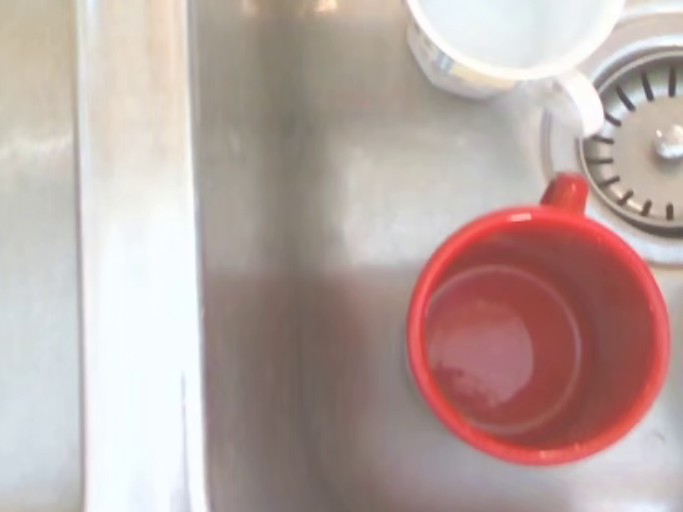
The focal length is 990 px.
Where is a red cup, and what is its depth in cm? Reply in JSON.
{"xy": [538, 316], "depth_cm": 44.8}
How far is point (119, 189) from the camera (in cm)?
24.3
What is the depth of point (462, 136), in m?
0.46
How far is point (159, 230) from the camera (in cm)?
24.3
